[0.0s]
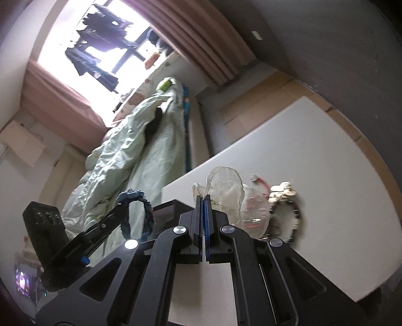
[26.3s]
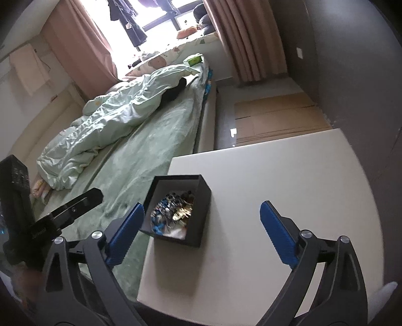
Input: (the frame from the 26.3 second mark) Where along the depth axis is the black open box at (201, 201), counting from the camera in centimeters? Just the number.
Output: 25.2
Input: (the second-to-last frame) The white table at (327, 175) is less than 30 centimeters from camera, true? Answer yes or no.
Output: yes
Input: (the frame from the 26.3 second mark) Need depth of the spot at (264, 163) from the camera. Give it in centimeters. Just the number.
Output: 29.4
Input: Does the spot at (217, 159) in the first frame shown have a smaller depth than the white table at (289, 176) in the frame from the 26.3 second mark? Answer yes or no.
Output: no
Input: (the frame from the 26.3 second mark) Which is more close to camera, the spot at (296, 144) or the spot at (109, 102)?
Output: spot at (296, 144)
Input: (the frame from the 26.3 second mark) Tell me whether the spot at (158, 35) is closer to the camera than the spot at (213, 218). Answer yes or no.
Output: no
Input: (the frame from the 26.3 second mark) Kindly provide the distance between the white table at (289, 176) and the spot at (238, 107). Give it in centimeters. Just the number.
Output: 112.7
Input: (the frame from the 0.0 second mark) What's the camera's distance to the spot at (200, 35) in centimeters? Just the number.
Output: 108.9
